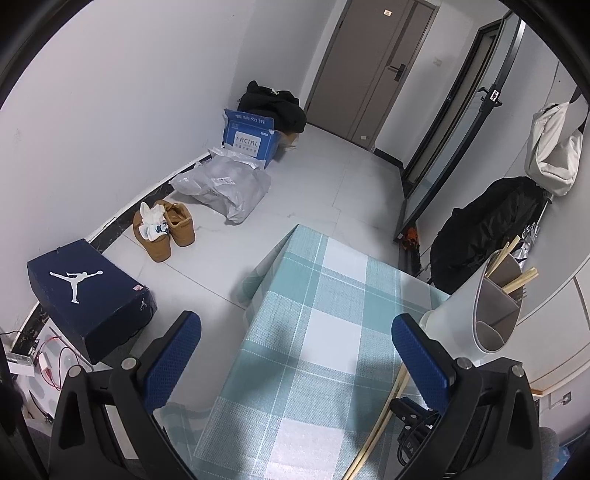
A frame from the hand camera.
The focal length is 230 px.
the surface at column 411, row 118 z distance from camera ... 1816 millimeters
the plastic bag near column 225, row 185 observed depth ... 837 millimeters
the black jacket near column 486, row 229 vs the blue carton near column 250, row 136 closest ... the black jacket
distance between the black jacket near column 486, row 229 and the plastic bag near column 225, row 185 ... 901 millimeters
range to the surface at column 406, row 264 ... 1068 millimeters
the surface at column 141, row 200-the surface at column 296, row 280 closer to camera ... the surface at column 296, row 280
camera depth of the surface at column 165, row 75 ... 512 millimeters
